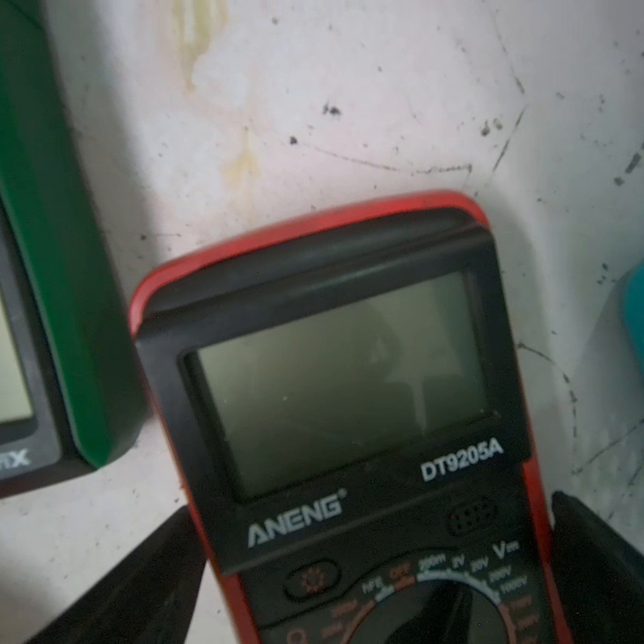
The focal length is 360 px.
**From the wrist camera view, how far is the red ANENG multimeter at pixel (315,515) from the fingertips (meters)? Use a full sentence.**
Distance from the claw tips to the red ANENG multimeter at pixel (315,515) is estimated at 0.023m.

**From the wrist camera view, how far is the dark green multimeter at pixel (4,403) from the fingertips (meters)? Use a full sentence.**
Distance from the claw tips to the dark green multimeter at pixel (4,403) is estimated at 0.092m.

